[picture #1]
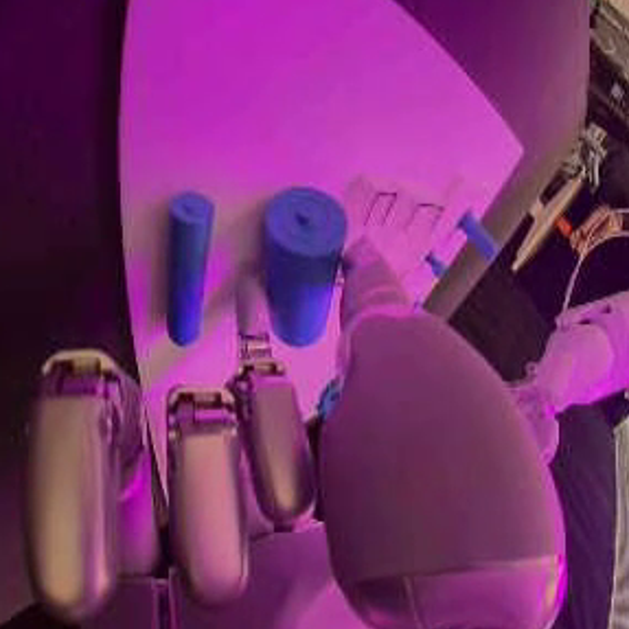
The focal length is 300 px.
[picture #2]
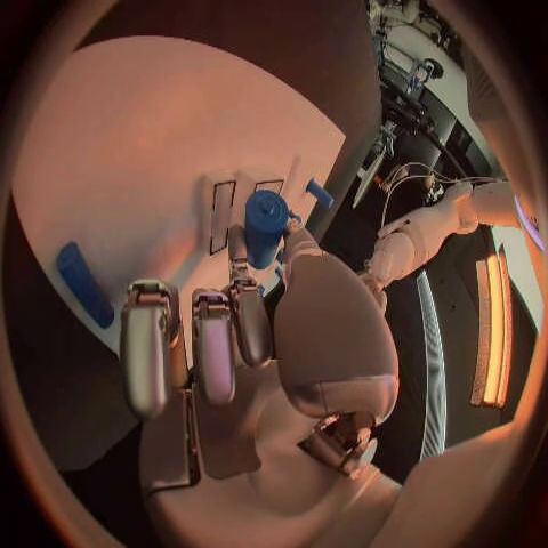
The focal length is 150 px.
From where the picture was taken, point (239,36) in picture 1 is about 71 mm away.
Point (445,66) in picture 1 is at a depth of 129 mm.
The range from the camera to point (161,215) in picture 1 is 91 mm.
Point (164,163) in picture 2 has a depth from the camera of 67 mm.
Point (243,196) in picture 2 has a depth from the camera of 115 mm.
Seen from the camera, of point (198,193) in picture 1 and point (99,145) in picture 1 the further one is point (198,193) in picture 1.
